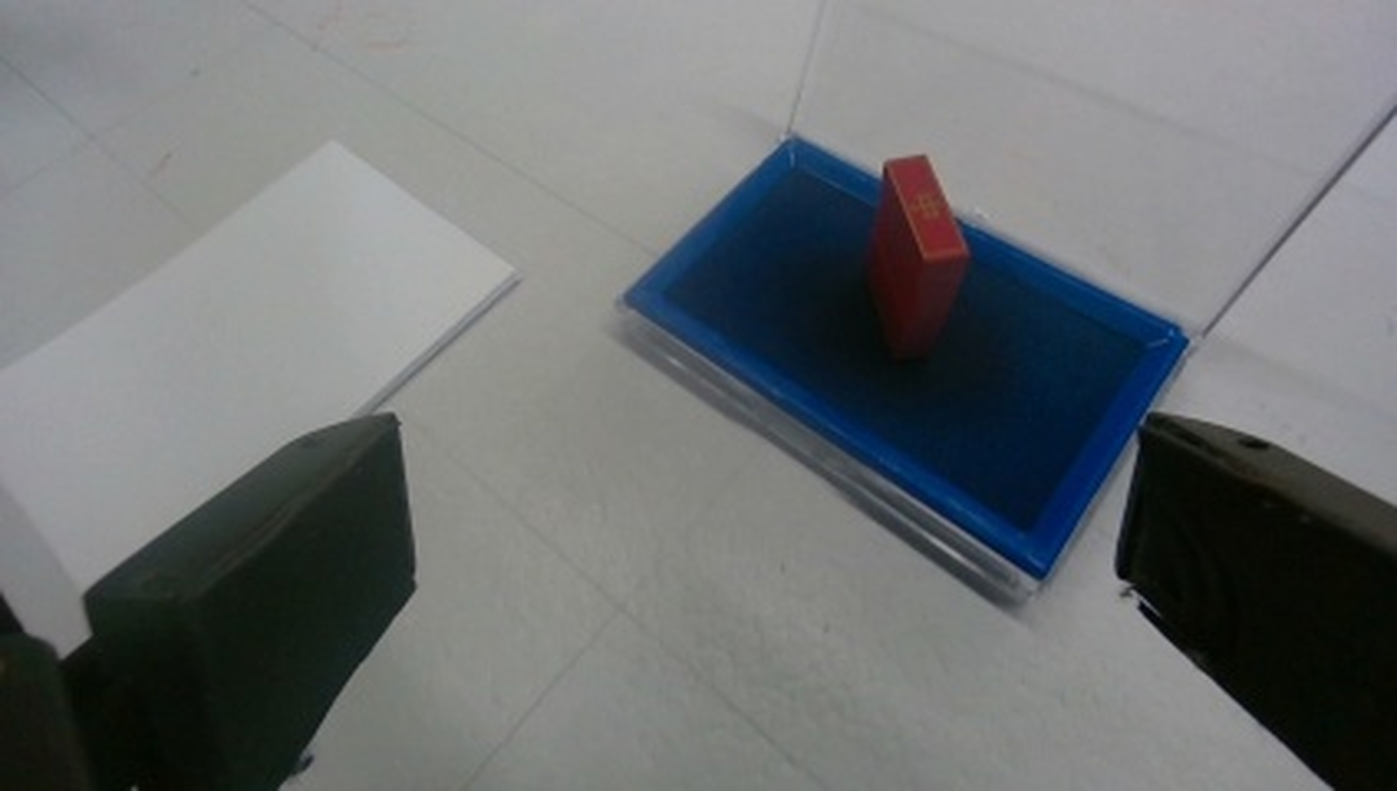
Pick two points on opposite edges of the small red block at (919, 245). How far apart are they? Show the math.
Actual span: about 4.9 cm
Opposite edges: (919, 156), (919, 354)
Span in the image = 354 - 156 = 198 px
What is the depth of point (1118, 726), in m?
0.16
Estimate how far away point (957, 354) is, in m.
0.19
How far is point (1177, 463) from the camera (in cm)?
8.0
